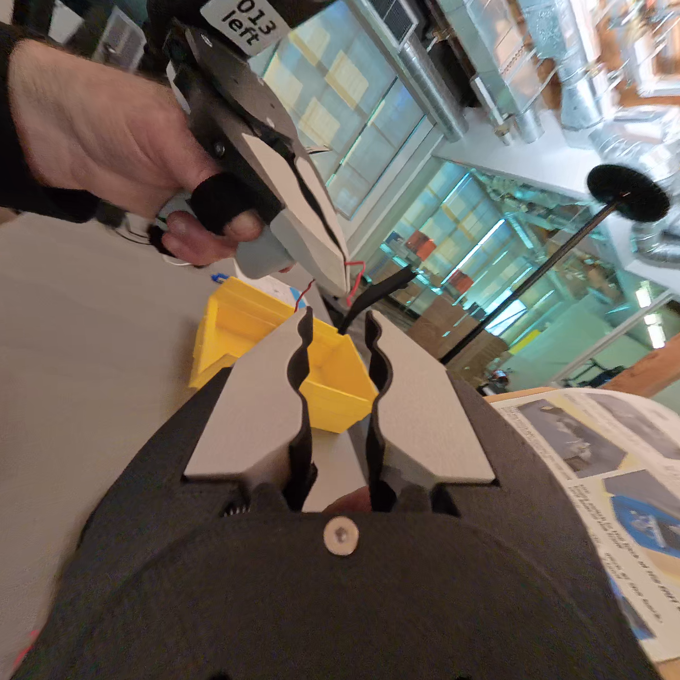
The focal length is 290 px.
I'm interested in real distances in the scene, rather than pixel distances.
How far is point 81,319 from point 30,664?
44.5 cm

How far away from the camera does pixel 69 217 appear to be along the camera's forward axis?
201mm

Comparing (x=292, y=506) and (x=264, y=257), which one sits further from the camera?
(x=292, y=506)

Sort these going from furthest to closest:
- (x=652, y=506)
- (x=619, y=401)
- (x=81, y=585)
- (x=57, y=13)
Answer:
1. (x=57, y=13)
2. (x=619, y=401)
3. (x=652, y=506)
4. (x=81, y=585)

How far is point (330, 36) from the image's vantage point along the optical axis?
3.791 metres

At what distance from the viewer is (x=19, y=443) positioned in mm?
243

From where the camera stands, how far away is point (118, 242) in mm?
538

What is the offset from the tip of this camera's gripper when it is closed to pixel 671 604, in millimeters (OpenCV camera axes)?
(292, 248, 99)

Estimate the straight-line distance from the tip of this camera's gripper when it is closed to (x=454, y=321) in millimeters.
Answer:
3466

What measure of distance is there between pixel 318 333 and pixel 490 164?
431.7 centimetres

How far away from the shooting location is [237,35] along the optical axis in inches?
6.12

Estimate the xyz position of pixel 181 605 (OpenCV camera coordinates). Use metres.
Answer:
(-0.023, 0.039, 0.042)

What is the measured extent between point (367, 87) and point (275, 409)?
220.94 inches

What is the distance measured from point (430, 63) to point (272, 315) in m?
4.802

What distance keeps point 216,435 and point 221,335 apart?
1.620 feet

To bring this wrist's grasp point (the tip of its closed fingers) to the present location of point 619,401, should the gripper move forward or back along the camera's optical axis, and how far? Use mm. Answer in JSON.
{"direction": "forward", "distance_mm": 306}

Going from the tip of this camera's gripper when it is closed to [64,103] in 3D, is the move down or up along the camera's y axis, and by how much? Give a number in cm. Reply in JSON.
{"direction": "up", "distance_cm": 10.8}

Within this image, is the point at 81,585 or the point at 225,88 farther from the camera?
the point at 225,88

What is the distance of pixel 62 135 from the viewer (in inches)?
6.14

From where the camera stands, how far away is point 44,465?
0.243m

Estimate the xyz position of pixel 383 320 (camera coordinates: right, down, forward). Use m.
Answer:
(0.019, -0.008, 0.122)

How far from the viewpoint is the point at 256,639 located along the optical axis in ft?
0.128

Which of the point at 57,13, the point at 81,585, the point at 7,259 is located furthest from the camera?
the point at 57,13

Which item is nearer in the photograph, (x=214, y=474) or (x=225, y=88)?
(x=214, y=474)

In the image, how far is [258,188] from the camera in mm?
137

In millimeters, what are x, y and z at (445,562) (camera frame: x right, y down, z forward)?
(17, 36, 46)
